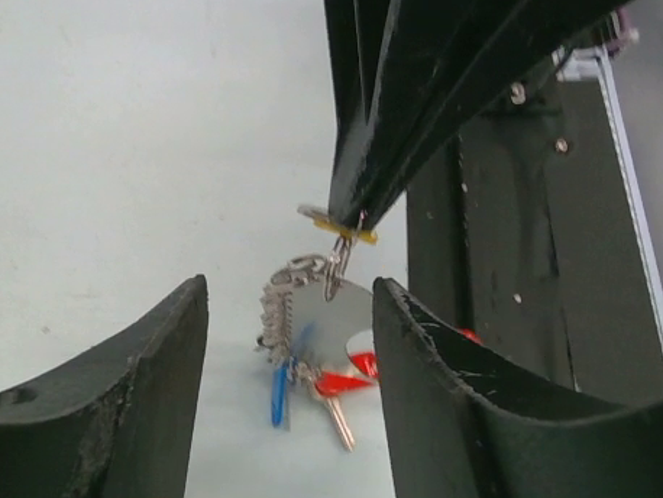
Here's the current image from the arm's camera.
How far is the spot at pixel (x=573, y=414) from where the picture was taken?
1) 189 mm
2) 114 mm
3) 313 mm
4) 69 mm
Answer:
4) 69 mm
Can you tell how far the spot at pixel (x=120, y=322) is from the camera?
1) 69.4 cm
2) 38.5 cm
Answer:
2) 38.5 cm
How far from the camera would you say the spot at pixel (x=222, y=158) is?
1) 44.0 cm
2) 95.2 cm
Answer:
1) 44.0 cm
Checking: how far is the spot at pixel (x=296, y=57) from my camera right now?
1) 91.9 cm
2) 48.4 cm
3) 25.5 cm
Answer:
2) 48.4 cm
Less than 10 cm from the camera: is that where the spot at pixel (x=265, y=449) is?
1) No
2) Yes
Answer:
1) No
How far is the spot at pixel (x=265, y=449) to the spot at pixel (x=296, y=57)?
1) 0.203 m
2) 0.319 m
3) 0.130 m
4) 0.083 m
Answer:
2) 0.319 m
